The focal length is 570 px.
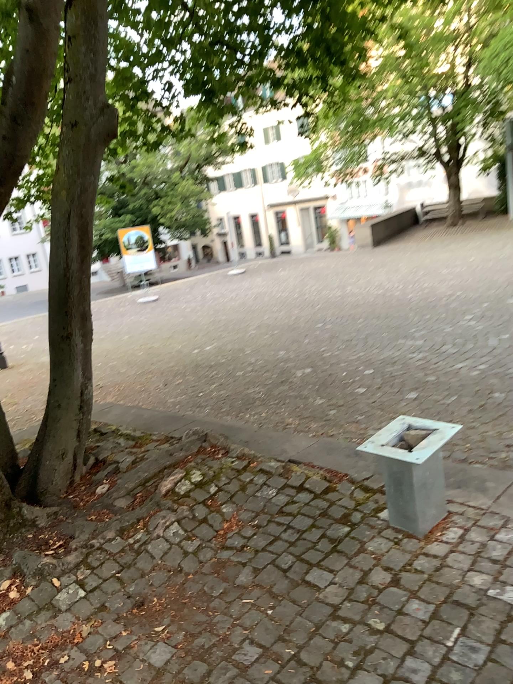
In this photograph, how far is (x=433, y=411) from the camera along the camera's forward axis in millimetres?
4270

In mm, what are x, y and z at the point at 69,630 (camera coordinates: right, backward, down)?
(-736, -2229, 1137)

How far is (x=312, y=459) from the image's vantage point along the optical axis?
330cm

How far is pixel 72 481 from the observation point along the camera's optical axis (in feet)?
10.8

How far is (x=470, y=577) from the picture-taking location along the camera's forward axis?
7.00 feet

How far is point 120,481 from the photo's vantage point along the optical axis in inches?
127

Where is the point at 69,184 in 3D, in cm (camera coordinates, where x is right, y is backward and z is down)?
(-105, -317, -87)

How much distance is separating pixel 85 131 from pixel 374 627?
2.75 meters

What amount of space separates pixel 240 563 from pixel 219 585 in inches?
5.4

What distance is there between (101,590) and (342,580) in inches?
39.9

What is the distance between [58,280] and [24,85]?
1.39 metres

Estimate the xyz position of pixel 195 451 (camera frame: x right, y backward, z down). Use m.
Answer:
(-0.38, -3.42, 0.67)

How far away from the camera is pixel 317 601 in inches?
84.2

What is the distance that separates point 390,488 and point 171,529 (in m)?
1.05

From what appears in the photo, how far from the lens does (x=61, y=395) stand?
10.8 ft

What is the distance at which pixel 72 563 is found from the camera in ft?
8.41

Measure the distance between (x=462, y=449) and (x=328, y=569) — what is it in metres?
1.61

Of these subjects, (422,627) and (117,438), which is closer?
(422,627)

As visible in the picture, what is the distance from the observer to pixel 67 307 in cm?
323
